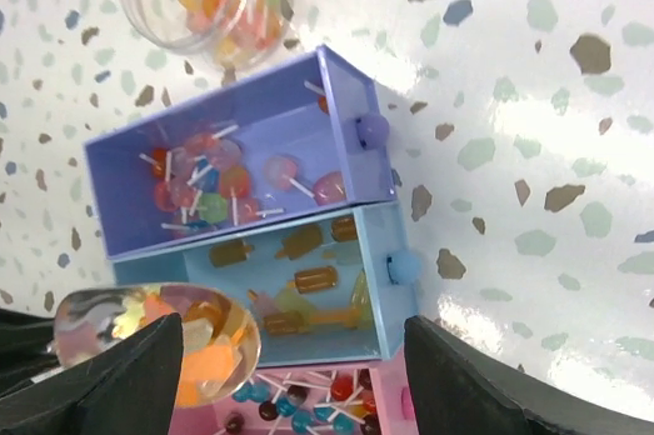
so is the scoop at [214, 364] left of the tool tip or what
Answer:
yes
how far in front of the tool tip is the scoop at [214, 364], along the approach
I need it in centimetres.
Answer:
approximately 1.7 cm
